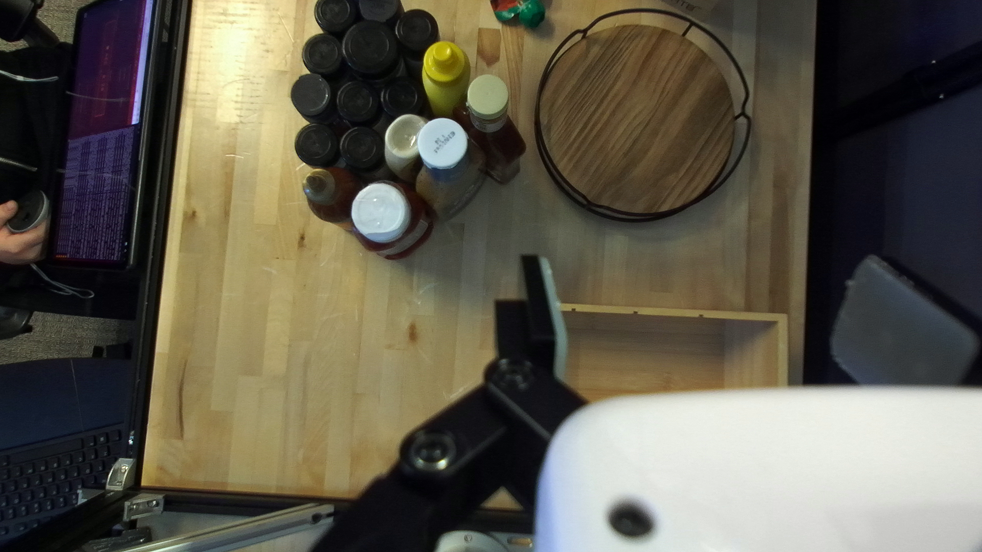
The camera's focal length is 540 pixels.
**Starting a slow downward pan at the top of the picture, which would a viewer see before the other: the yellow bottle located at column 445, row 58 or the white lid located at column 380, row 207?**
the yellow bottle

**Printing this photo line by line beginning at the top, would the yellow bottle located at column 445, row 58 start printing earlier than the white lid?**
yes

